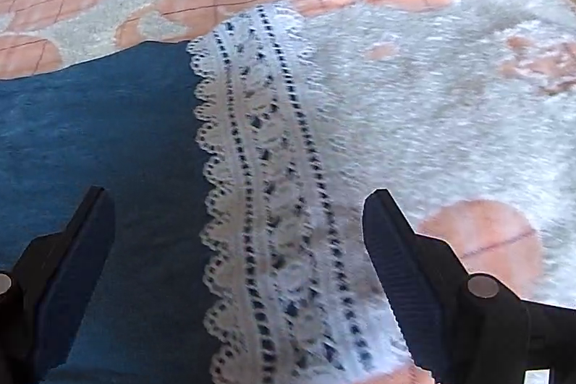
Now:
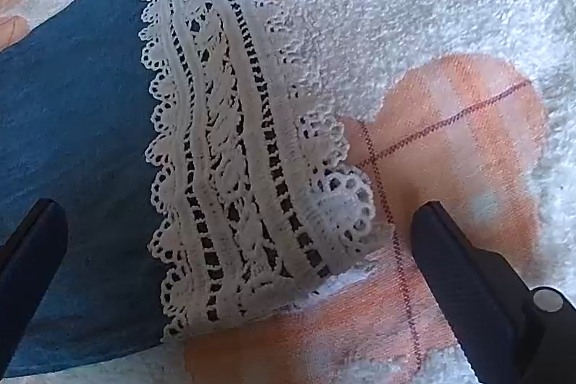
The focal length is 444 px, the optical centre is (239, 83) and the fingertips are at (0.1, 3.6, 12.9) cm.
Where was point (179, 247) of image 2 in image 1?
[235, 329]
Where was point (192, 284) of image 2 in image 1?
[246, 363]
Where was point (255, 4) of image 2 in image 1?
[319, 118]
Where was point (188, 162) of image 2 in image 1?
[248, 255]
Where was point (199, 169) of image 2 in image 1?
[260, 265]
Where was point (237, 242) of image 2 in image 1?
[292, 334]
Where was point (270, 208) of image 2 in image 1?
[335, 315]
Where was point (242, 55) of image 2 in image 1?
[307, 168]
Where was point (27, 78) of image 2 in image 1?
[64, 117]
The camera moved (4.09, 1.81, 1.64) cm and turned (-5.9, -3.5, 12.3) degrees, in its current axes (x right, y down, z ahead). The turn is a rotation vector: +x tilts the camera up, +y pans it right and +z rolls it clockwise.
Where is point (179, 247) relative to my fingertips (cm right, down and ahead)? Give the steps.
In image 1: (235, 329)
Lens distortion: significant, but it mostly cancels in the depth
With the camera's turn undone = (235, 329) rotated by (5.9, 3.5, -12.3) degrees = (307, 266)
Disparity in x = 307 − 179 = 128 px
Pixels from centre = 307 − 239 = 68 px
Depth = (focal length × move right − pixels from centre × move ahead) ÷ disparity = (444 × 4.09 − 68 × 1.64) ÷ 128 = (1815.96 − 111.52) ÷ 128 = 1704.44 ÷ 128 = 13.3 cm
Right of the camera ≈ -1.9 cm
Down from the camera ≈ 5.2 cm
From the fingertips = (right, down, depth) − fingertips = (-1.9, 5.2, 13.3) − (0.1, 3.6, 12.9) = (-2.0, 1.6, 0.4) cm
Between the fingers? maybe
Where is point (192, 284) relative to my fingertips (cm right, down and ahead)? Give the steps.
In image 1: (246, 363)
Lens distortion: too large to triangulate
Estimated depth ≈ 11.6 cm
Right of the camera ≈ -1.4 cm
Down from the camera ≈ 5.7 cm
From the fingertips = (right, down, depth) − fingertips = (-1.4, 5.7, 11.6) − (0.1, 3.6, 12.9) = (-1.5, 2.1, -1.3) cm
Between the fingers? maybe
